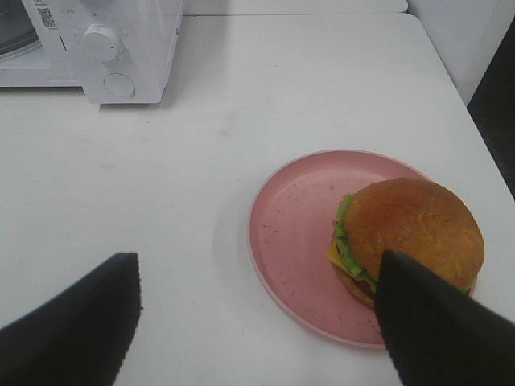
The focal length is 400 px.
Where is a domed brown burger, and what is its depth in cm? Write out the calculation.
Location: (406, 234)
Endpoints: (329, 252), (478, 228)
Size in pixels = √((478 − 329)² + (252 − 228)²) = 151 px
Physical size ≈ 11.5 cm
Depth = focal length × physical size / size in pixels = 400 × 11.5 / 151 = 30.5 cm
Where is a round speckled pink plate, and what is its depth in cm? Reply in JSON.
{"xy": [294, 234], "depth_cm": 39.8}
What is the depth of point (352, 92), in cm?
55.1
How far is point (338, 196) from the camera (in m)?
0.427
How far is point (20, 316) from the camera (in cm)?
35.8
